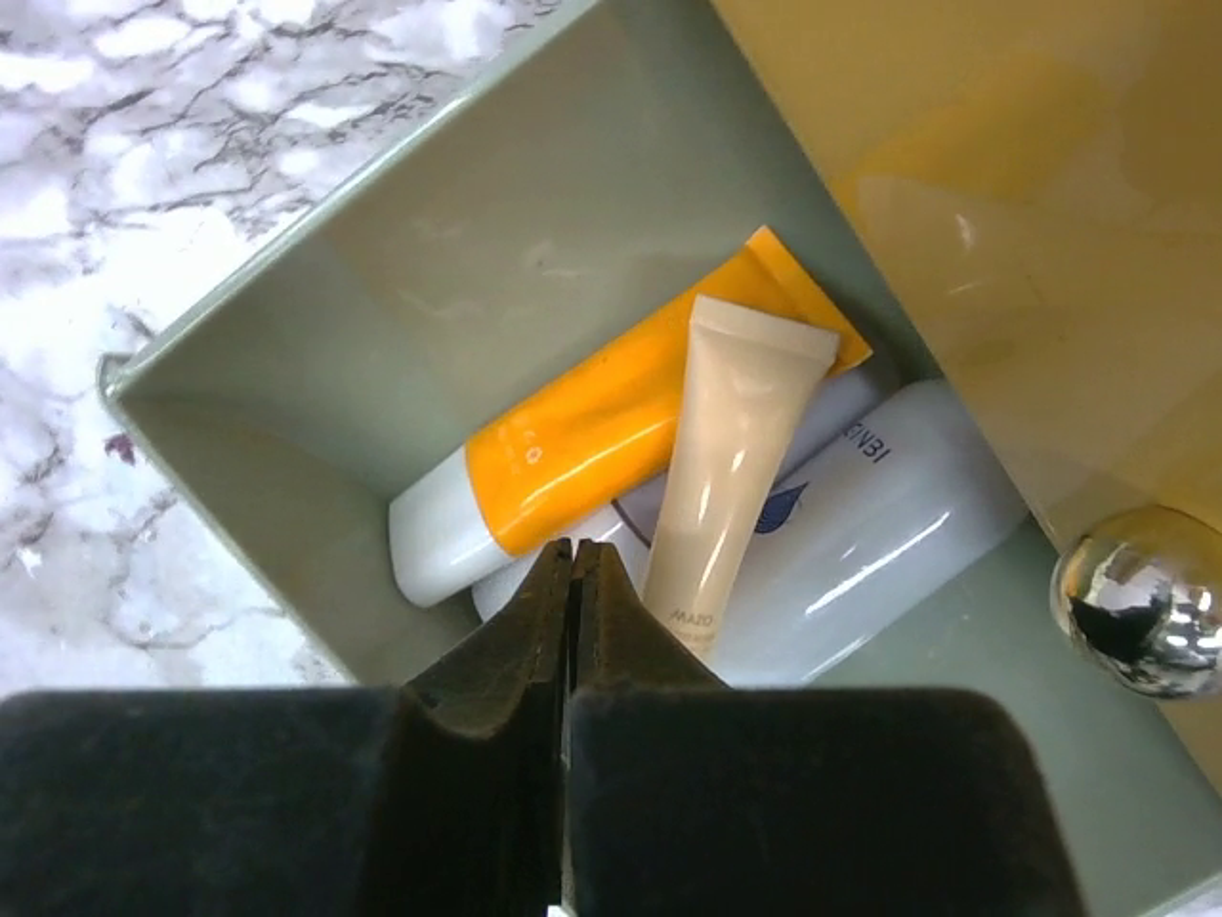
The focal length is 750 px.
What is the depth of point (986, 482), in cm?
16.6
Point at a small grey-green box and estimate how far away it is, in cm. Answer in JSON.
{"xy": [380, 268], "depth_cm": 14.0}
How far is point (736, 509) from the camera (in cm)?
14.9
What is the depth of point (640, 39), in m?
0.126
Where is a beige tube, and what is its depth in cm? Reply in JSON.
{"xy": [722, 449], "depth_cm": 14.9}
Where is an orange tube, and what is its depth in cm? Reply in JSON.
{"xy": [611, 428], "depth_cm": 16.6}
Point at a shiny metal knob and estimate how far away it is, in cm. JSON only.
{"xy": [1140, 595], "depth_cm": 8.6}
